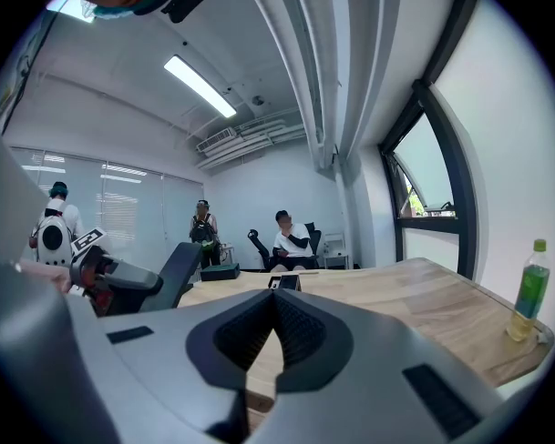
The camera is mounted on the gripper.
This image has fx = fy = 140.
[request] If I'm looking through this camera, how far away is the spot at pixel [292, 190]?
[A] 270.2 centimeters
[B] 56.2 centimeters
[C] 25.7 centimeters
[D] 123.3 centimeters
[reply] A
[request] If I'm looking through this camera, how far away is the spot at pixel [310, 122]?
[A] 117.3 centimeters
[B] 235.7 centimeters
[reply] A
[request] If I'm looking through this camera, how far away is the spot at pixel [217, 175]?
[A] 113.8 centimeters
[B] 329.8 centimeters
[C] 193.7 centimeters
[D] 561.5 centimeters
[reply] B
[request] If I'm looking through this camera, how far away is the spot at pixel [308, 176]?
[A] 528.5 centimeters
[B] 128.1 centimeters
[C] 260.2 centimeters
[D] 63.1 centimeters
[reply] C
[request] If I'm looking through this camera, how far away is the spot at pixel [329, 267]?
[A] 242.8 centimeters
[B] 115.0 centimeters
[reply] A
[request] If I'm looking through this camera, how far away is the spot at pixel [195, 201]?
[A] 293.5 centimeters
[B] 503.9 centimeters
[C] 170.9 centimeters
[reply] A
